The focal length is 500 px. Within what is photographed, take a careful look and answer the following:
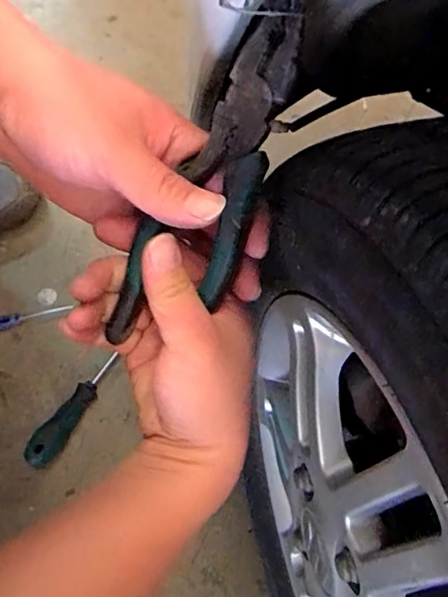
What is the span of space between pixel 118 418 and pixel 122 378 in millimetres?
56

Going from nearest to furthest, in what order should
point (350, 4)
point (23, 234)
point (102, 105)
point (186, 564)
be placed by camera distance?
point (102, 105), point (350, 4), point (186, 564), point (23, 234)

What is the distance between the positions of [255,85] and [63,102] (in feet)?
0.309

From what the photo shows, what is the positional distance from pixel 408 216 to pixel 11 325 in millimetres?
560

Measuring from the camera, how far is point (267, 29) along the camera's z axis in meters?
0.248

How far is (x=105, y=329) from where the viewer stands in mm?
297

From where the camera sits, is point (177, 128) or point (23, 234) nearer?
point (177, 128)

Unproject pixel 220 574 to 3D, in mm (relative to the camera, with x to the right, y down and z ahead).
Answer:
(-4, 326, 567)

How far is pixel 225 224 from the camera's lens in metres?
0.266

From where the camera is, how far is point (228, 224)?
266mm

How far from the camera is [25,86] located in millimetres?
242

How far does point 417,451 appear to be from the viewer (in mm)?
205

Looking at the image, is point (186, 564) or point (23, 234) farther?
point (23, 234)

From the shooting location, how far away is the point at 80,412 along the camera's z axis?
1.994 feet

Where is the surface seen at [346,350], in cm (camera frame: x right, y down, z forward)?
(7.9, 3.3, 32.0)

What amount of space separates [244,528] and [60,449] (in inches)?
9.58

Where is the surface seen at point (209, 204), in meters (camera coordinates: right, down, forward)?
(-0.007, -0.046, 0.248)

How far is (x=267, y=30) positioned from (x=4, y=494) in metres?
0.553

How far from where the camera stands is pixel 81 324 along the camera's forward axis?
0.275m

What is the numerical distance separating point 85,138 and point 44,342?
17.75 inches

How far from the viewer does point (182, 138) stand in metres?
0.270

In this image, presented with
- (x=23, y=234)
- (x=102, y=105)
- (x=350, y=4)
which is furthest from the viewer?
(x=23, y=234)
